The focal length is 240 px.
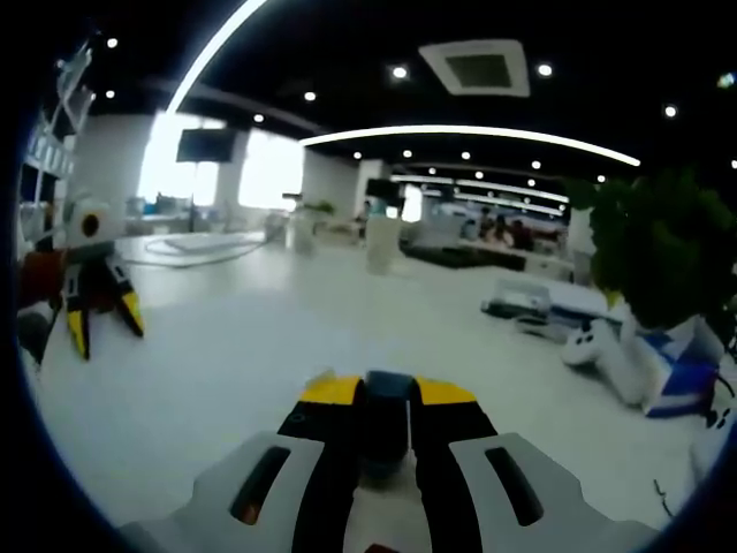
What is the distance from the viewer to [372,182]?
4.32 meters

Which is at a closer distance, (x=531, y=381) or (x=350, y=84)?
(x=531, y=381)

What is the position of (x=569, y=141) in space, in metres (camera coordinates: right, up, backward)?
(3.004, 2.045, -2.664)

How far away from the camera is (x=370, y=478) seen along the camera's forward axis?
88mm

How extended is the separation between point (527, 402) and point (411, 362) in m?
0.11

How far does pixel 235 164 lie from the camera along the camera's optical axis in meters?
3.82

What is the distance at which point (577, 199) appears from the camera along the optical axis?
25.7cm

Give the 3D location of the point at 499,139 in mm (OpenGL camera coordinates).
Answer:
(2304, 2533, -3954)

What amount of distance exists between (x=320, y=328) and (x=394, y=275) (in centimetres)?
30.4

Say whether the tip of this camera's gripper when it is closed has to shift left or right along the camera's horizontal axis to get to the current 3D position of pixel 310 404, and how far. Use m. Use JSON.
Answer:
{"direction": "left", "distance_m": 0.037}

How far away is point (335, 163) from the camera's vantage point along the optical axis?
566.8 centimetres

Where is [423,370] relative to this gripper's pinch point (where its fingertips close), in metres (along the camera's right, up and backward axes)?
(0.024, -0.033, -0.071)

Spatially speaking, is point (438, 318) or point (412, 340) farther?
point (438, 318)

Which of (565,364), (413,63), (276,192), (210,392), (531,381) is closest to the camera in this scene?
(210,392)

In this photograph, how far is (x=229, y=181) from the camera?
3803 mm

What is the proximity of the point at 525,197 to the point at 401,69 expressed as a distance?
4.05 metres

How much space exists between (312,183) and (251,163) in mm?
1602

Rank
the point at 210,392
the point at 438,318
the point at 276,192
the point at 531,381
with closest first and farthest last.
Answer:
the point at 210,392 < the point at 531,381 < the point at 438,318 < the point at 276,192

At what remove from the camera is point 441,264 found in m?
0.77

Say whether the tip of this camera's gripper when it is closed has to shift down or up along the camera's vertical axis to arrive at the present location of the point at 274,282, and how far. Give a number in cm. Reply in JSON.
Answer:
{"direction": "up", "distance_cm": 3.2}

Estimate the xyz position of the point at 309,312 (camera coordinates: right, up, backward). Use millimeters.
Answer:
(-89, -54, -286)

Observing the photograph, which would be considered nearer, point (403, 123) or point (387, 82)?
point (387, 82)

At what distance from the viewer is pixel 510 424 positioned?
12.9 cm

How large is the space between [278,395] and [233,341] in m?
0.09

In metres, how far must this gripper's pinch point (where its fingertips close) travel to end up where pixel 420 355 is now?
0.10

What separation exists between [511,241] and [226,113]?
5631mm

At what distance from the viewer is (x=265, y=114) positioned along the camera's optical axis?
3.73 meters
